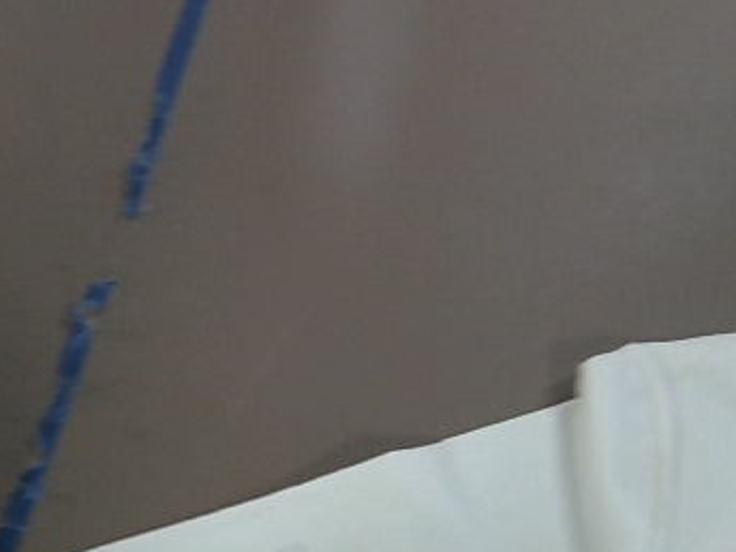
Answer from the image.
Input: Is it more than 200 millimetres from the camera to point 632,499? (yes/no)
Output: yes
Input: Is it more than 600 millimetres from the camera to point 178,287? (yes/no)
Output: no
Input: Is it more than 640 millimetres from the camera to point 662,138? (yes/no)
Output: no
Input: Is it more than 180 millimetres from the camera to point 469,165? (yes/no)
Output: yes
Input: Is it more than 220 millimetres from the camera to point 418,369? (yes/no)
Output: yes
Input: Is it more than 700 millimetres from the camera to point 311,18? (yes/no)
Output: no
